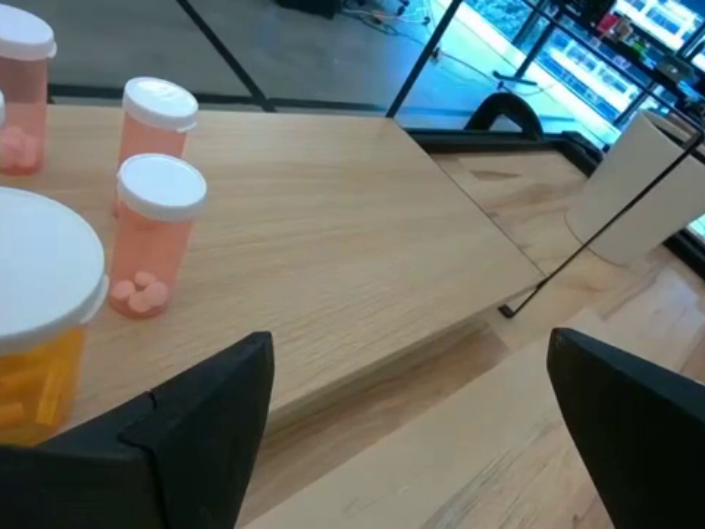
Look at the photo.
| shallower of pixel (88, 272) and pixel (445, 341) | Pixel (88, 272). |
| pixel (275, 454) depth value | 22.3 cm. |
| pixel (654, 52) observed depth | 315.0 cm. |
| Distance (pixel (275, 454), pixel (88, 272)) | 14.8 cm. |
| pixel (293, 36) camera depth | 287.2 cm. |
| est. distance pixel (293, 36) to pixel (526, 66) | 184.5 cm. |
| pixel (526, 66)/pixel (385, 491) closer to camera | Pixel (385, 491). |
